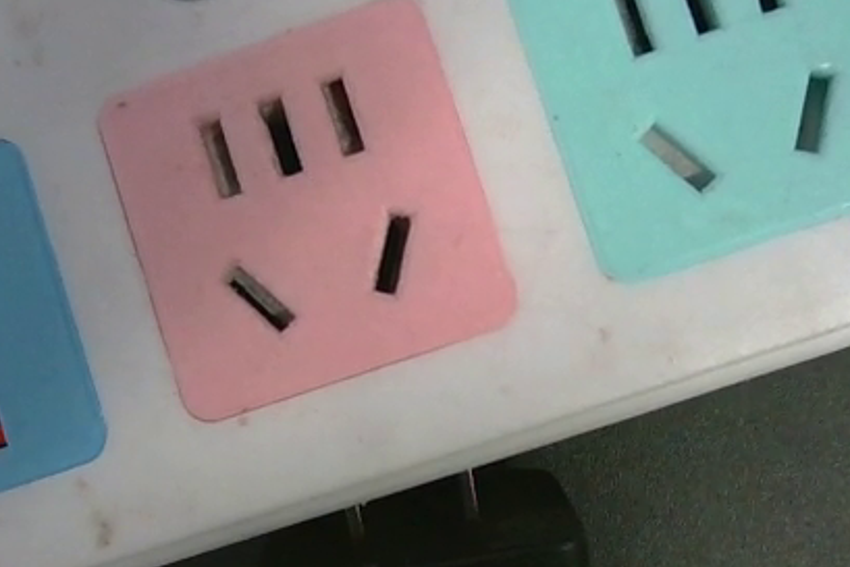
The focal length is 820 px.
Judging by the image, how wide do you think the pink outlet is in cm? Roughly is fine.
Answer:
3
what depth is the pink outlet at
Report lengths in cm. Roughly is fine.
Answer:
8
